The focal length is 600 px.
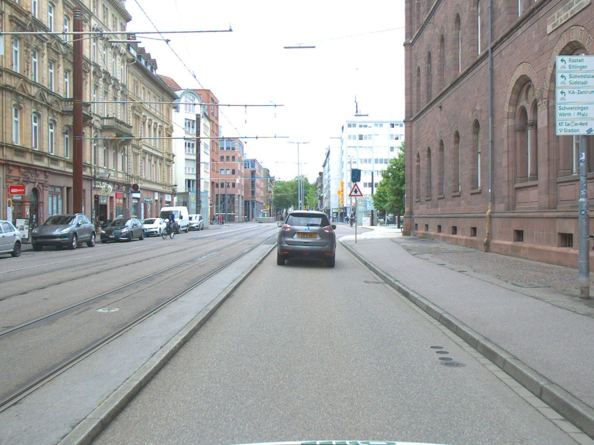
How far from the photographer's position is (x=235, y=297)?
10.6m

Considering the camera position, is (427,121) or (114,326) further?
(427,121)

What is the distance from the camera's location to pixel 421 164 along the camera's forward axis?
3579 cm

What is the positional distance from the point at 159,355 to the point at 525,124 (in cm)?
1753

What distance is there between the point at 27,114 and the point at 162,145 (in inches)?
1341

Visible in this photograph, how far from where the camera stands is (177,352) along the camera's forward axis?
6.29m

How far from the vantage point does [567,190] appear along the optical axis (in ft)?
53.8

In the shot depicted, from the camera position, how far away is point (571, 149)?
16.8 m

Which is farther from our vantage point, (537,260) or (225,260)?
(225,260)

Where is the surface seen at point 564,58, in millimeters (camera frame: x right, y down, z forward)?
(4416, -2582, 9764)

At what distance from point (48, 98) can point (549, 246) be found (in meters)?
32.1

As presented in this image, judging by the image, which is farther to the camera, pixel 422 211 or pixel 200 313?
pixel 422 211

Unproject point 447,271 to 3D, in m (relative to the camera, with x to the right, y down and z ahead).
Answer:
(3.69, 1.14, 14.59)

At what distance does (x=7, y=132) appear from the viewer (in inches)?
1303

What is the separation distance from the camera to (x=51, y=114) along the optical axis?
129 ft

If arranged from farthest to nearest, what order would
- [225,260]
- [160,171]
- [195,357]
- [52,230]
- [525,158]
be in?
1. [160,171]
2. [52,230]
3. [525,158]
4. [225,260]
5. [195,357]

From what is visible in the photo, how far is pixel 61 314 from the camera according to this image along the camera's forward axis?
27.4ft

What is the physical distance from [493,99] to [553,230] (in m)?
7.14

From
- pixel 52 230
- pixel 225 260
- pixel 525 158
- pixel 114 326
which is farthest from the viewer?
pixel 52 230

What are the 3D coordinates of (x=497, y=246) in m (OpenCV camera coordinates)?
(7.14, 0.83, 21.15)

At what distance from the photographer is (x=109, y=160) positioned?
167 feet

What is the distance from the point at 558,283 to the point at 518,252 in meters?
7.96

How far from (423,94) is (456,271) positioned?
23041 mm
